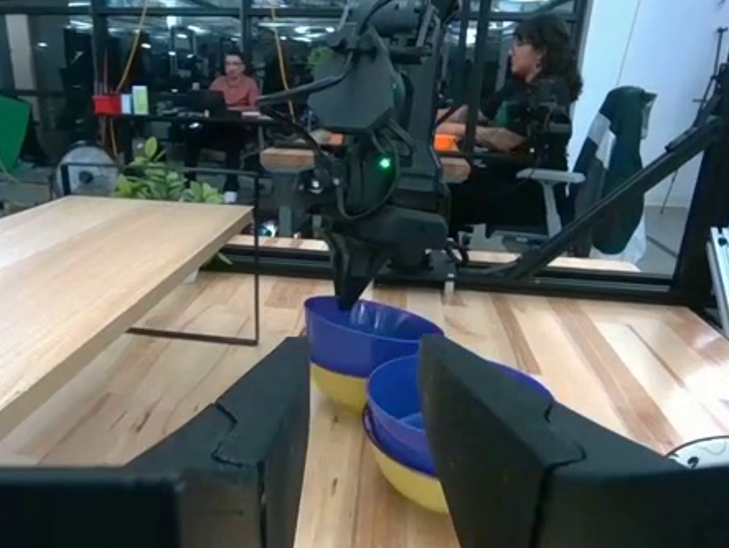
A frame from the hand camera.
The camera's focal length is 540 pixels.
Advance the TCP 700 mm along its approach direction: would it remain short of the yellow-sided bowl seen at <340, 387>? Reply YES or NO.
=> NO
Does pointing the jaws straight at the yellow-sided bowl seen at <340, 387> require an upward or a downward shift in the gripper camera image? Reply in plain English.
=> I'd say down.
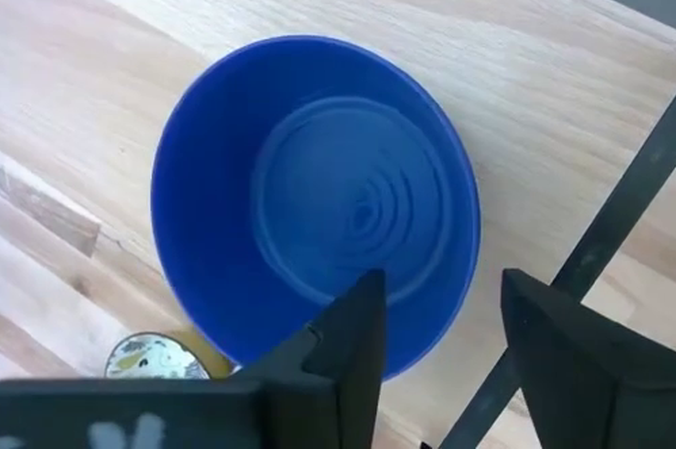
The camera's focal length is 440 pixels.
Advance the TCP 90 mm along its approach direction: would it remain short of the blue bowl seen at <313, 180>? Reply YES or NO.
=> NO
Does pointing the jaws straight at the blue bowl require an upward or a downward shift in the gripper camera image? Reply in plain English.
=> I'd say up.
